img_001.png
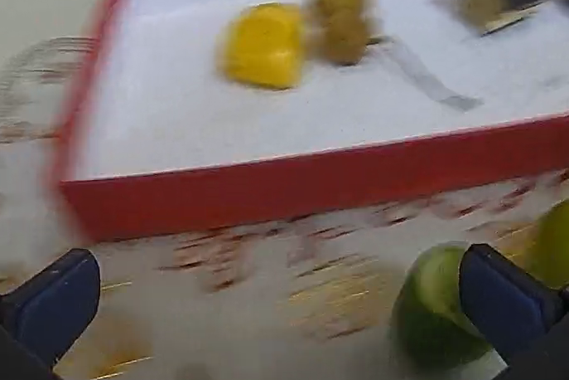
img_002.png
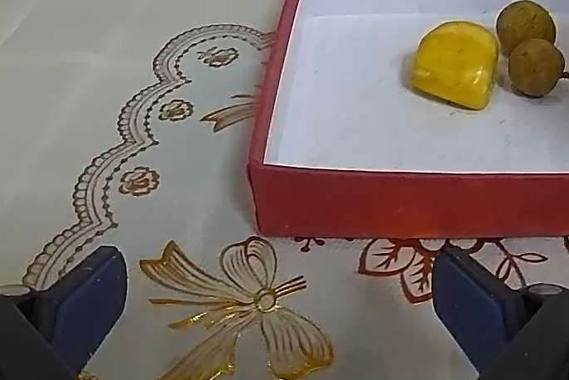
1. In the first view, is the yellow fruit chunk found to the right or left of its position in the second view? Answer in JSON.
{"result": "left"}
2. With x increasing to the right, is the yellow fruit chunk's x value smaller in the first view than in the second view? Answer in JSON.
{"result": "yes"}
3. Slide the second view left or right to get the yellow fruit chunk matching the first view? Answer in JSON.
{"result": "left"}
